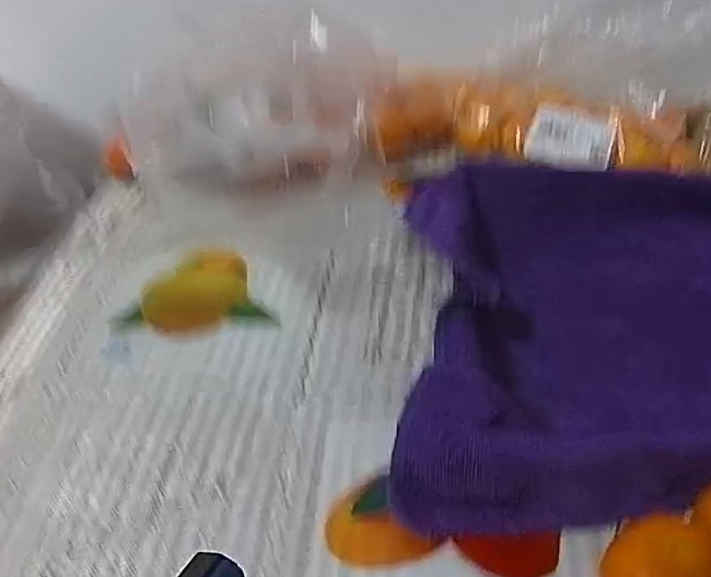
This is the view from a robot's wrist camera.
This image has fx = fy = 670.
(1) I'd like to know the distance between the point at (x=360, y=184) and the point at (x=629, y=486). (in inches)
Solution: Estimated: 10.7 inches.
(2) I'd like to know the distance between the point at (x=398, y=134) and the point at (x=183, y=128). (in inches)
Solution: Estimated: 7.7 inches.
(3) I'd like to know the distance between the point at (x=7, y=570) and the point at (x=632, y=546). (in inches)
Solution: Estimated: 9.0 inches.
(4) Could you check if the point at (x=632, y=546) is closer to the camera than 4 inches? Write 1 for yes and 0 for no.
Solution: 0
(5) I need to know: is the point at (x=360, y=184) nearer the camera than the point at (x=7, y=570) is? Write 1 for yes and 0 for no.
Solution: 0
(6) Between the point at (x=353, y=415) and the point at (x=398, y=134), which is at greater depth?
Solution: The point at (x=398, y=134) sits farther back.
(7) Where along the depth axis is the point at (x=183, y=128), counting from the camera in inches?
Solution: Looks like 11.1 inches.
